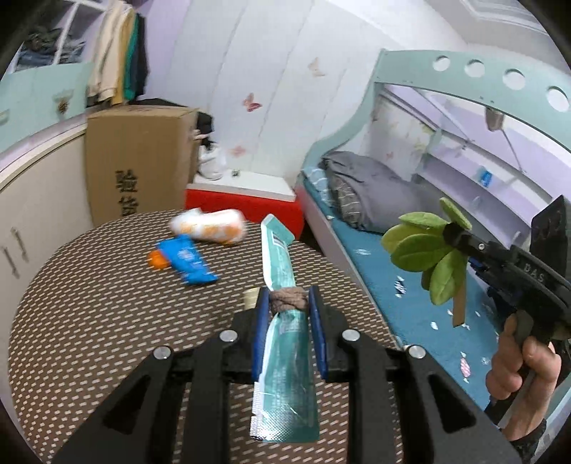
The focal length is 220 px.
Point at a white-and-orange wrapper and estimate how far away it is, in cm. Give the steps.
Position in the image: (208, 226)
Endpoints: (208, 241), (209, 212)
Size in pixels = √((209 - 208)² + (241 - 212)²) = 29 px
Real size ≈ 4.5 cm
Depth = focal length · real size / size in pixels = 220 · 4.5 / 29 = 34.1 cm
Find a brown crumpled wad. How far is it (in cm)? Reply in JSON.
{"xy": [288, 300], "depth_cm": 11.6}
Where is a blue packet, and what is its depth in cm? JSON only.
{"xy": [188, 263], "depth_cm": 28.2}
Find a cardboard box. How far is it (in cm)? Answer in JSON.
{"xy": [138, 160], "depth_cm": 65.2}
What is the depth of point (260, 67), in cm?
107.9
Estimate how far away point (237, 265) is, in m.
0.33
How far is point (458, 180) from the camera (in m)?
1.38
